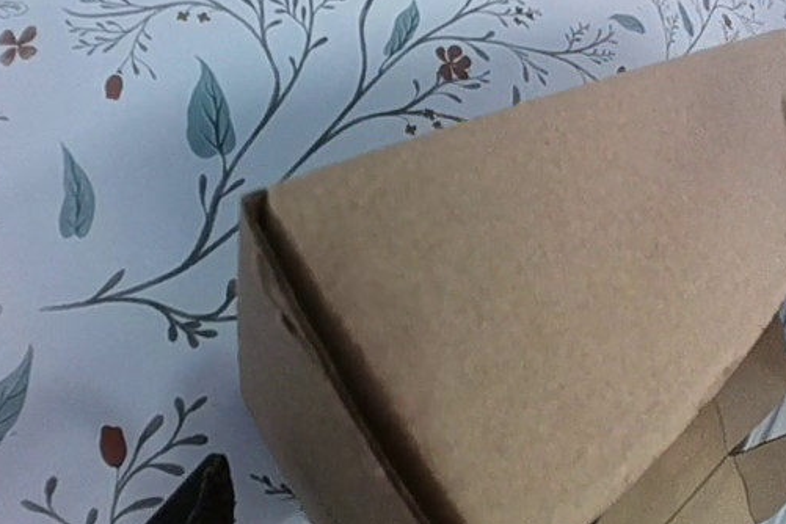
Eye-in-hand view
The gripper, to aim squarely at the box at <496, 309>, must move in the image up.
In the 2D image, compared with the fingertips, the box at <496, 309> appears higher.
